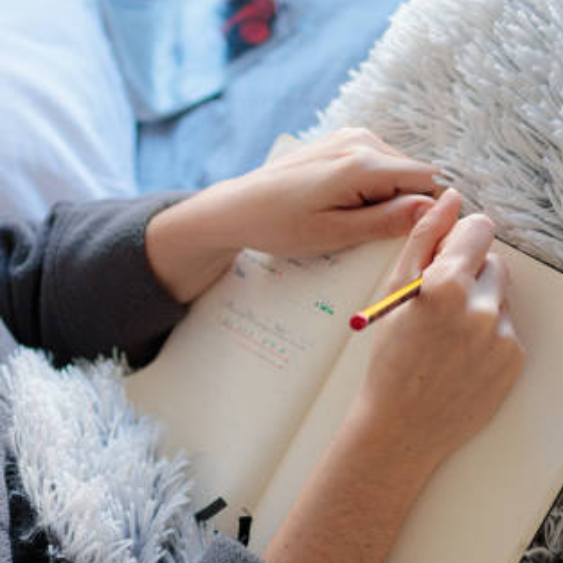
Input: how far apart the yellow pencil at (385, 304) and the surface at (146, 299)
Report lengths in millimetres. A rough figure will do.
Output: 208 millimetres
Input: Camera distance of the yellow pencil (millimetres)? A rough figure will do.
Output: 698 millimetres
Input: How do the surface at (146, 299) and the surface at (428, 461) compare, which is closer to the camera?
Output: The surface at (428, 461)
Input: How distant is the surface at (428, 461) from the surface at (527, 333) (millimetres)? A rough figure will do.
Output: 85 millimetres
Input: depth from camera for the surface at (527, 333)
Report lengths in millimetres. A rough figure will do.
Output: 739 millimetres
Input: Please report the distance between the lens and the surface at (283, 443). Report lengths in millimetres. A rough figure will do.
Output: 800 millimetres
